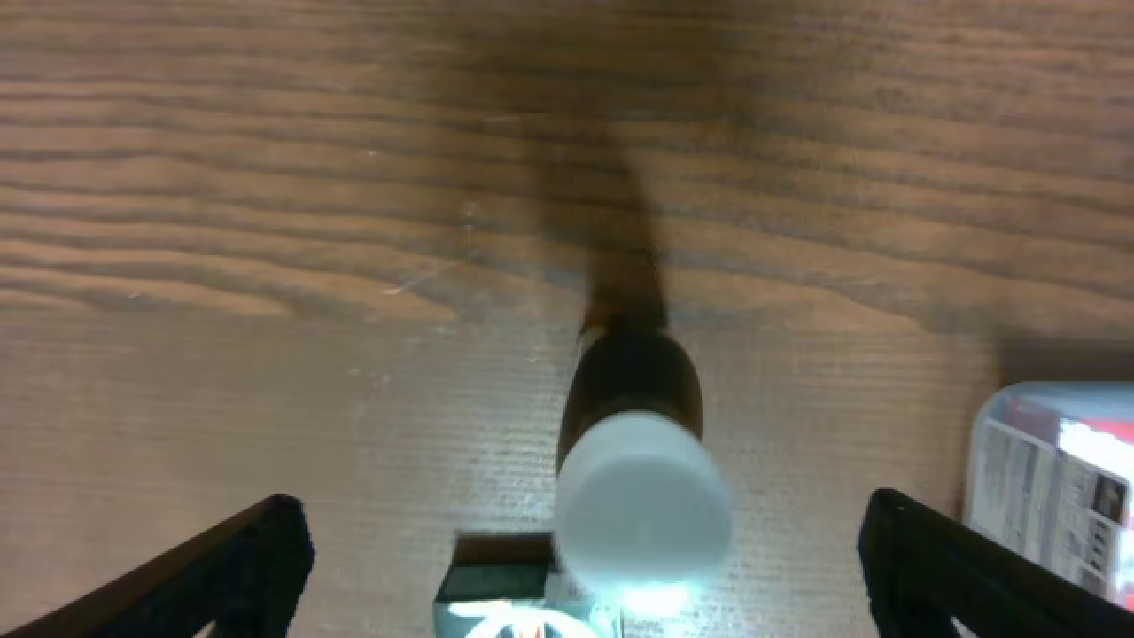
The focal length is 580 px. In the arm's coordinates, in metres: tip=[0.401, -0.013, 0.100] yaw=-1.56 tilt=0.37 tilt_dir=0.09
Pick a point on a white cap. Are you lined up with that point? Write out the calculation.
White cap: at (644, 497)
Where the gripper would land: (564, 523)
Offset right in the picture ≈ 0.012 m
Offset up in the picture ≈ 0.006 m
Picture right, in the arm's axes = (cos(yaw), sin(yaw)) = (cos(-1.56), sin(-1.56)) = (0.011, -1.000)
Picture up, in the arm's axes = (-sin(yaw), cos(yaw)) = (1.000, 0.011)
Move = offset right · picture right + offset up · picture up = 0.012 · (0.011, -1.000) + 0.006 · (1.000, 0.011) = (0.006, -0.012) m
New position = tip + move = (0.401, -0.013) + (0.006, -0.012) = (0.407, -0.025) m
Distance to move = √(0.006² + (-0.012)²) = 0.013 m
Lined up (within 0.02 m)? 0.013 < 0.02, so yes
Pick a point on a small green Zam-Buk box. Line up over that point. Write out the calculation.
Small green Zam-Buk box: at (505, 596)
Where the gripper would land: (564, 523)
Offset right in the picture ≈ -0.023 m
Offset up in the picture ≈ -0.065 m
Picture right, in the arm's axes = (cos(yaw), sin(yaw)) = (cos(-1.56), sin(-1.56)) = (0.011, -1.000)
Picture up, in the arm's axes = (-sin(yaw), cos(yaw)) = (1.000, 0.011)
Move = offset right · picture right + offset up · picture up = -0.023 · (0.011, -1.000) + (-0.065) · (1.000, 0.011) = (-0.065, 0.022) m
New position = tip + move = (0.401, -0.013) + (-0.065, 0.022) = (0.336, 0.009) m
Distance to move = √((-0.065)² + 0.022²) = 0.069 m
Already lined up (within 0.02 m)? 0.069 ≥ 0.02, so no
